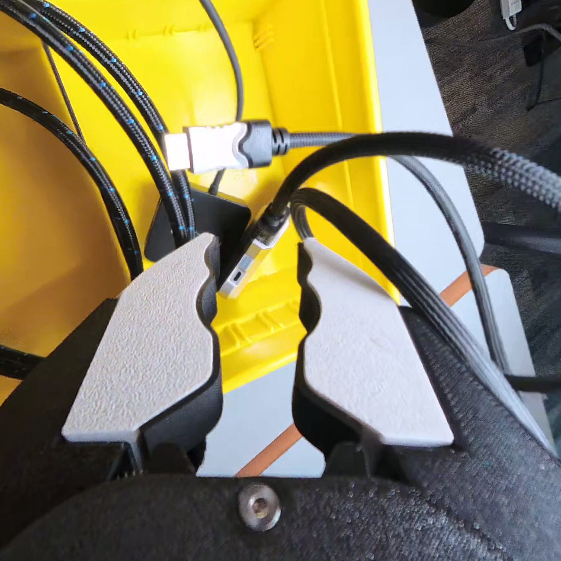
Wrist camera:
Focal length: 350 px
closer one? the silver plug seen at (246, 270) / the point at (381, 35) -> the silver plug seen at (246, 270)
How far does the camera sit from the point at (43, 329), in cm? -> 23.0 centimeters
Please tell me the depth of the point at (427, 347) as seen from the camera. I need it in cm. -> 8.4 centimeters
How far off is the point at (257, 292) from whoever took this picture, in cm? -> 26.2 centimeters
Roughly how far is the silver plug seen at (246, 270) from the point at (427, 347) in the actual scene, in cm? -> 10.0 centimeters
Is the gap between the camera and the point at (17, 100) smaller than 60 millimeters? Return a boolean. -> false
